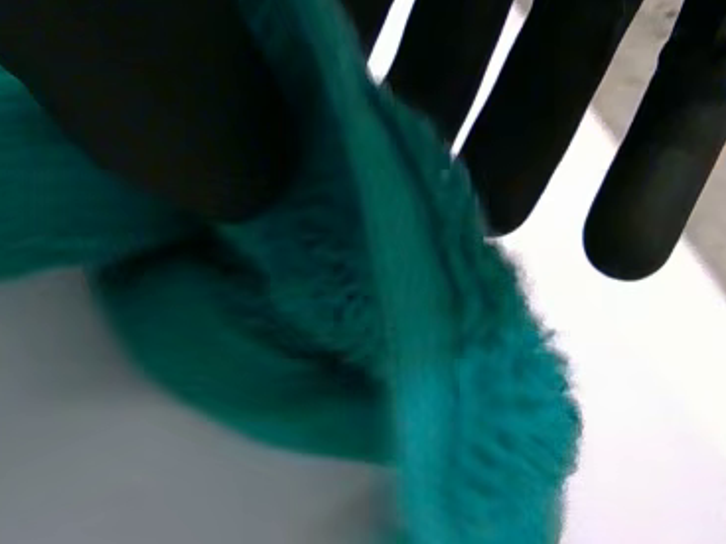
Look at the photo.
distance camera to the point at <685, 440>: 29.3 centimetres
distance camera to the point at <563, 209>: 35.2 centimetres
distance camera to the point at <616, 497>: 22.7 centimetres
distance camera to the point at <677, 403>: 31.1 centimetres
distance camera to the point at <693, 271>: 48.0 centimetres
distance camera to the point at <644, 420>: 27.4 centimetres
